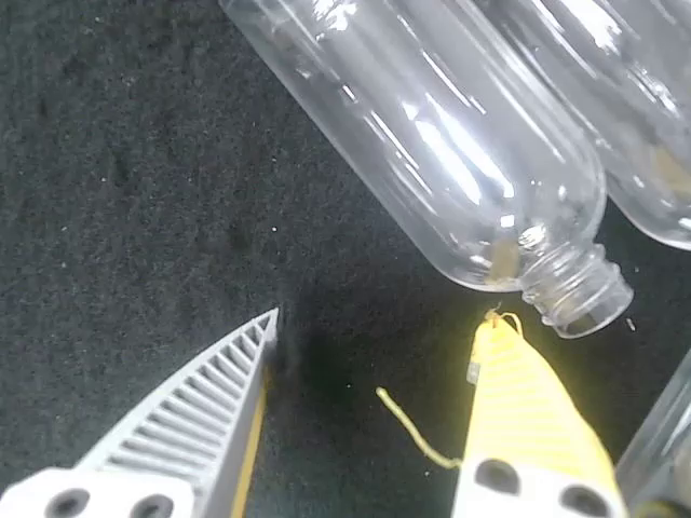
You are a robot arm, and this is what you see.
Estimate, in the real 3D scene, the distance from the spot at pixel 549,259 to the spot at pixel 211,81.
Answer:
About 105 mm
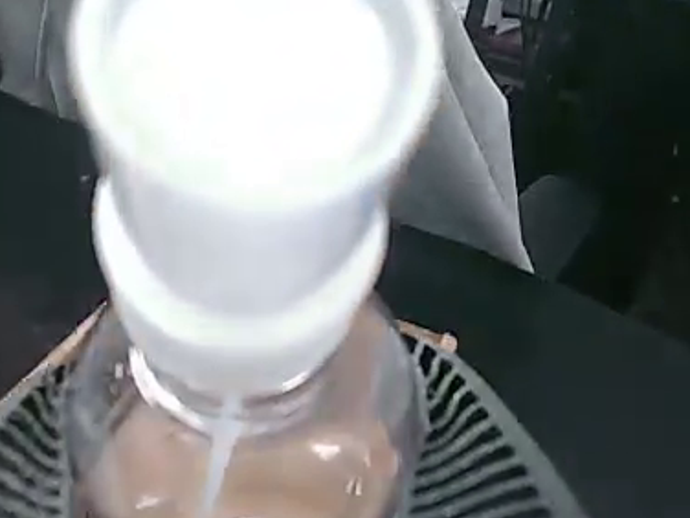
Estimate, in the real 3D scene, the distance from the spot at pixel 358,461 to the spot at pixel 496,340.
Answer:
About 376 mm
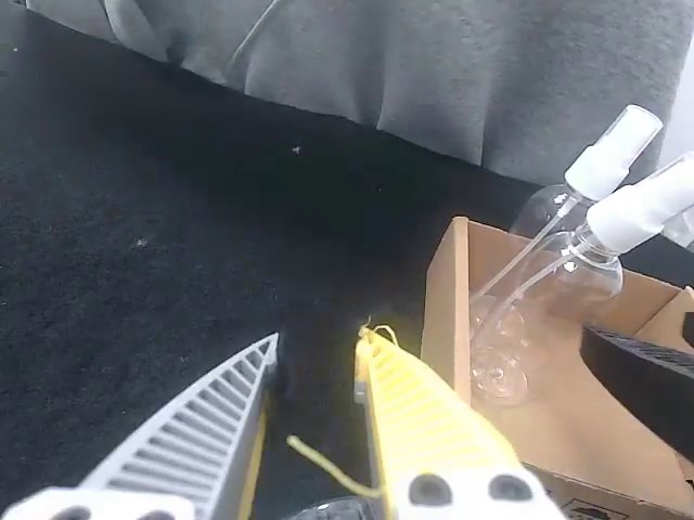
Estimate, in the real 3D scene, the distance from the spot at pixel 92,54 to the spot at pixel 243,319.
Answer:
About 343 mm
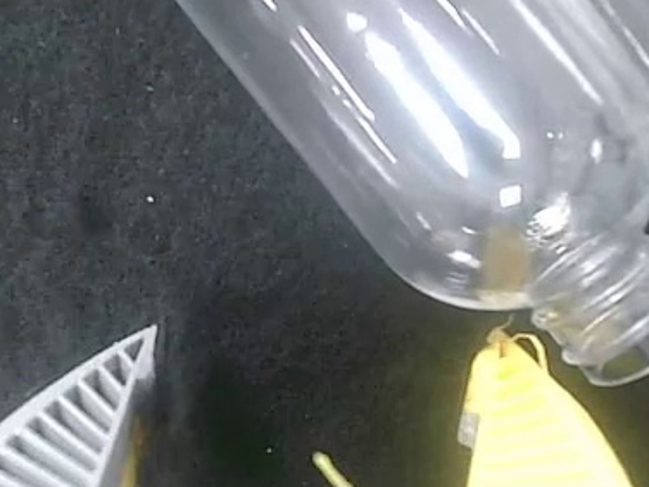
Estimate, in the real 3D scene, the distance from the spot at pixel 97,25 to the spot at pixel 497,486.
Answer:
About 101 mm
